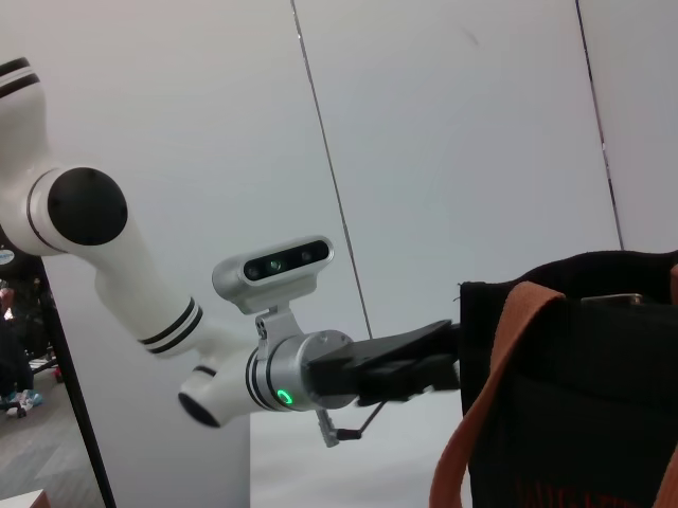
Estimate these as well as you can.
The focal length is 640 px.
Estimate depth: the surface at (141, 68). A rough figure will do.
0.82 meters
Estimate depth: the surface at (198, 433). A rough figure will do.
0.87 meters
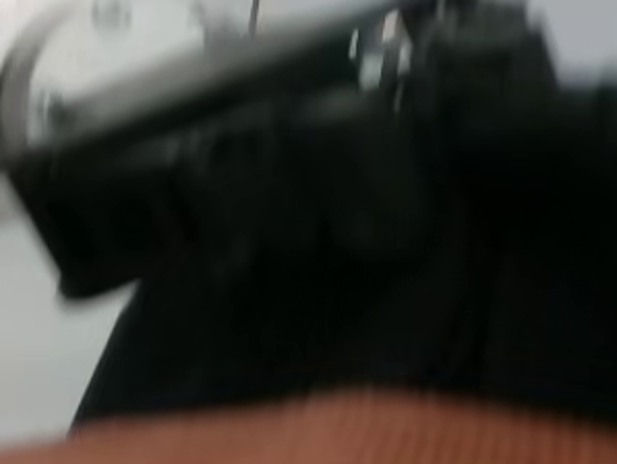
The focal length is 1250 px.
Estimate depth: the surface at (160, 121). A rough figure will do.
0.22 meters
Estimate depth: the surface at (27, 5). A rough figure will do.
0.29 meters
